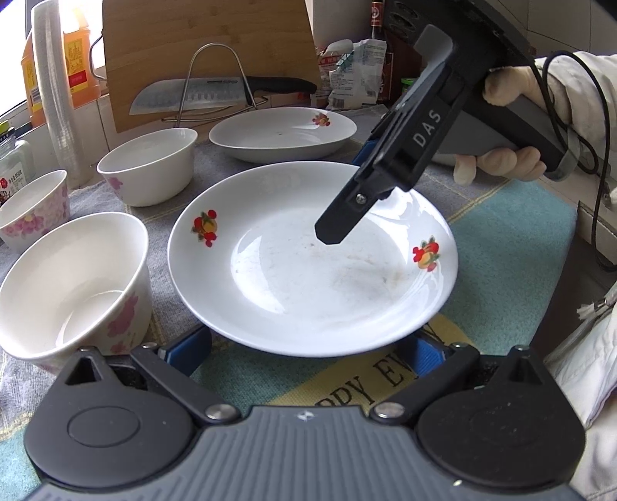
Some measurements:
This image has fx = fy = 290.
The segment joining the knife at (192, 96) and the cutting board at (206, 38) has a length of 10.4 centimetres.
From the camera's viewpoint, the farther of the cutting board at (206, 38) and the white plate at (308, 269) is the cutting board.
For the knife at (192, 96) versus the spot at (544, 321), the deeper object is the knife at (192, 96).
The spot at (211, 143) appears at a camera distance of 36.4 centimetres.
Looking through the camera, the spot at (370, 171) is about 13.3 centimetres away.
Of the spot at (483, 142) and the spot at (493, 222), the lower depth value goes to the spot at (483, 142).
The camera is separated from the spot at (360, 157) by 23.7 centimetres.
